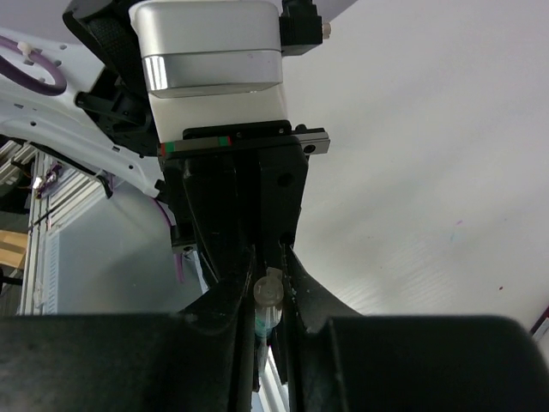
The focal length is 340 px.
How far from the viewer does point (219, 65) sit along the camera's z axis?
10.9cm

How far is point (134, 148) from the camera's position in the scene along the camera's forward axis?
274 mm

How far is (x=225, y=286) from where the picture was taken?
0.322 ft

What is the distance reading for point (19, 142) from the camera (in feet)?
3.516

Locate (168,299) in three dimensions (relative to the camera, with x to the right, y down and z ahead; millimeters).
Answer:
(-170, 150, 544)

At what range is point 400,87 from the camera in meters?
0.496

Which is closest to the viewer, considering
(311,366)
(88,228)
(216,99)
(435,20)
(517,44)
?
(311,366)

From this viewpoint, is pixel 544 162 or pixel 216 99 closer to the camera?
pixel 216 99

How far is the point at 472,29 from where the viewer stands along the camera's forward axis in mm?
478

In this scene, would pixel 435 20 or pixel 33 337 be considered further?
pixel 435 20

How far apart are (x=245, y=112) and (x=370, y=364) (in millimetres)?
126

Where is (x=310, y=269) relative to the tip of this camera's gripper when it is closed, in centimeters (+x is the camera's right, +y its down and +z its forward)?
(5.1, 6.3, 29.8)

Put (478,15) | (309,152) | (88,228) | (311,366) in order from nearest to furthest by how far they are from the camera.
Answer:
(311,366) < (309,152) < (478,15) < (88,228)

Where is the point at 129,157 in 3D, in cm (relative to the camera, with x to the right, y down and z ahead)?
(-17.2, -5.9, 40.1)

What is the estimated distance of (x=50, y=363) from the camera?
1.26 inches

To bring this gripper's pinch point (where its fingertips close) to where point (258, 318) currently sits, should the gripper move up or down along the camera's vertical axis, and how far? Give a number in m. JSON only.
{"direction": "down", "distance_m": 0.022}

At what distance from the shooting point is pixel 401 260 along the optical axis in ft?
1.299

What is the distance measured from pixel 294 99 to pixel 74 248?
1.869 ft

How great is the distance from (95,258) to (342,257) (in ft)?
1.694

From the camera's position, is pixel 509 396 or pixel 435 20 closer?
pixel 509 396

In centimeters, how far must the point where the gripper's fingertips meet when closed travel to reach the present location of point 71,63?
23.1

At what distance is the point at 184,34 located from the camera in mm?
104

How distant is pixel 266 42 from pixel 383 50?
51.0cm

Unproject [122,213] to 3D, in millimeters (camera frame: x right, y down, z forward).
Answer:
(-316, 14, 700)

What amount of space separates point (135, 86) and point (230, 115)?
95 mm

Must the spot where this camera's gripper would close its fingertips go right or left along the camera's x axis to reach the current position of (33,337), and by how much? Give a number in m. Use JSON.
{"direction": "left", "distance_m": 0.023}

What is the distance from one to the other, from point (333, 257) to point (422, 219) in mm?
119
